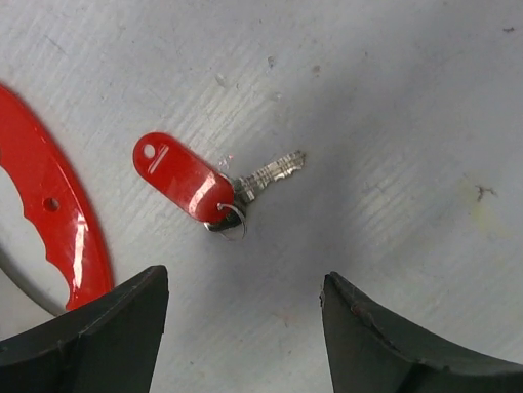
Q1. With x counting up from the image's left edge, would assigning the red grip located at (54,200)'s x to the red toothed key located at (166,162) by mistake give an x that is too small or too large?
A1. Too small.

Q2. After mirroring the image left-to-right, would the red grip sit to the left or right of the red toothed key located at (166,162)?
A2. Right.

